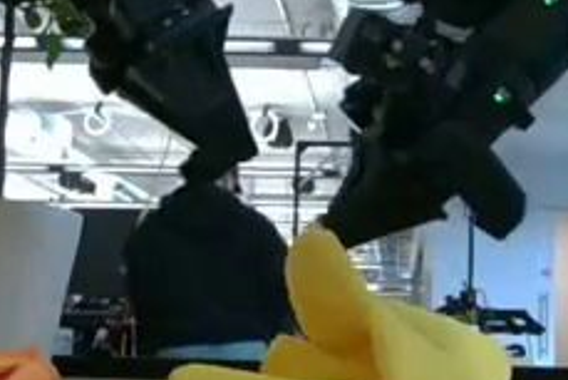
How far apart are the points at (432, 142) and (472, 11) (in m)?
0.127
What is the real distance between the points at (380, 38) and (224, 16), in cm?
8.0
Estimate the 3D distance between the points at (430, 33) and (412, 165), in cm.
7.1
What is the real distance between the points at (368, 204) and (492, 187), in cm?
9.1
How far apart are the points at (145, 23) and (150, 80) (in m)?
0.059
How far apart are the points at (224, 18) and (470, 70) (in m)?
0.139
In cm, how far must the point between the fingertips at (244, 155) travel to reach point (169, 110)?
4.9
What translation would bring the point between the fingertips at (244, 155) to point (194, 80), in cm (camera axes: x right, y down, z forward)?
-1.8, -3.2, -4.1
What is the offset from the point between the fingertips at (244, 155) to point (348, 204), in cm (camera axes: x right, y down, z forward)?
5.7, 2.6, 1.9
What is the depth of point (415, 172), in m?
0.447
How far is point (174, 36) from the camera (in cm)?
38.5
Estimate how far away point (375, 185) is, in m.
0.458
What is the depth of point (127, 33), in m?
0.345
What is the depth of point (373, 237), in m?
0.478
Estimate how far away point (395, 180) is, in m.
0.468
